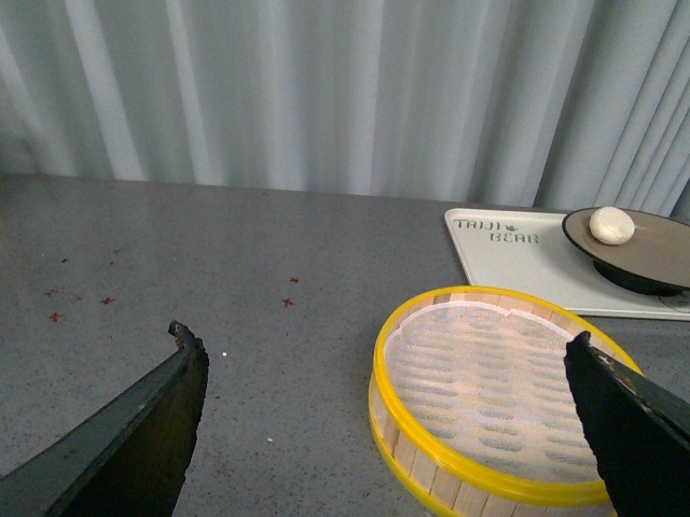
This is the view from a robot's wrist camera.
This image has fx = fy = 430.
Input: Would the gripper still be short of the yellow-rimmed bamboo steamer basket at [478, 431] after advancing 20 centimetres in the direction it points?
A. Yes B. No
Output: B
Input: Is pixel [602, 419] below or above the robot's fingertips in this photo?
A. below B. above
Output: A
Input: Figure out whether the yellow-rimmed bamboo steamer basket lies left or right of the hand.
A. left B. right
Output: B
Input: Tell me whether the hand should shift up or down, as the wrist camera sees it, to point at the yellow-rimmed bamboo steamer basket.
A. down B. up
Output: A
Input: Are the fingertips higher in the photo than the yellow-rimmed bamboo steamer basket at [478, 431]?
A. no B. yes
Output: B
